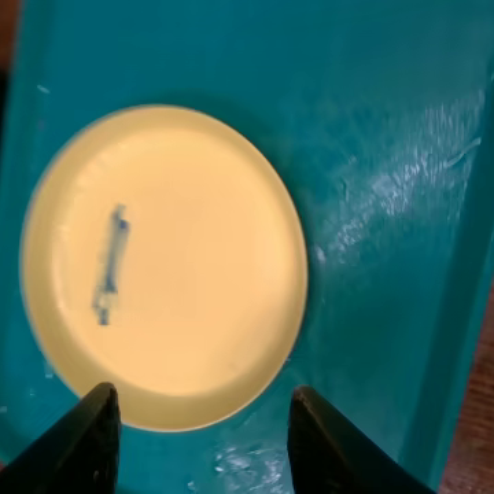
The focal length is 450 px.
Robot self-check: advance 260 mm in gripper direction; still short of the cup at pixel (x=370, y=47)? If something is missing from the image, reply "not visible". not visible
